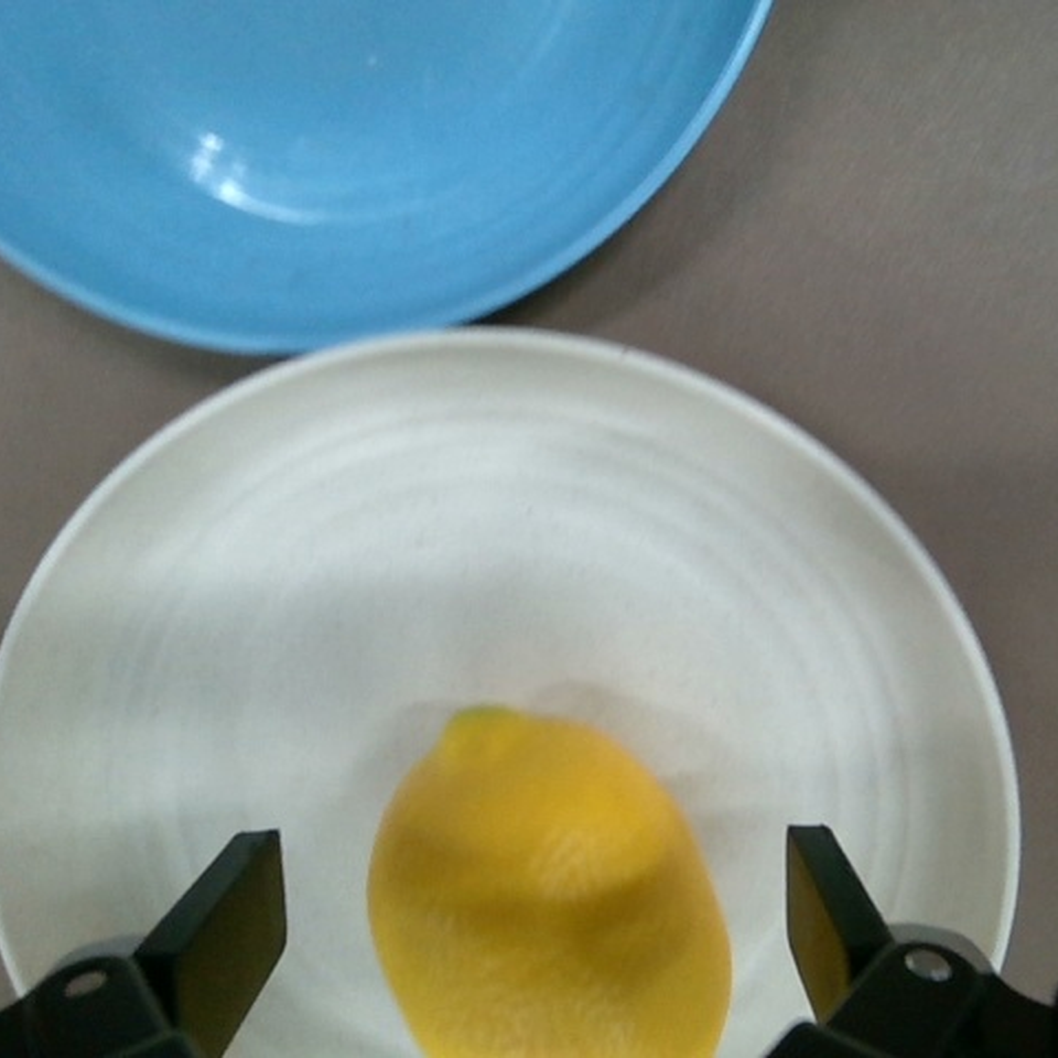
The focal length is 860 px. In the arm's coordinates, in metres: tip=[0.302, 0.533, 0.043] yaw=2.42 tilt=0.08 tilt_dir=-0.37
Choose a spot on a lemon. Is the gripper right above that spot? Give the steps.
Lemon: at (545, 884)
Spot straight below the gripper: (535, 842)
Error right in the image ≈ 0.003 m
Error up in the image ≈ -0.001 m
Image right, in the arm's axes = (cos(yaw), sin(yaw)) = (cos(2.42), sin(2.42)) = (-0.751, 0.661)
Image up, in the arm's axes = (-sin(yaw), cos(yaw)) = (-0.661, -0.751)
Move = error right · image right + error up · image up = 0.003 · (-0.751, 0.661) + (-0.001) · (-0.661, -0.751) = (-0.002, 0.003) m
Goal = tip + move = (0.302, 0.533) + (-0.002, 0.003) = (0.300, 0.536) m
Length of the move = √((-0.002)² + 0.003²) = 0.004 m
Lined up (within 0.02 m)? 0.004 < 0.02, so yes
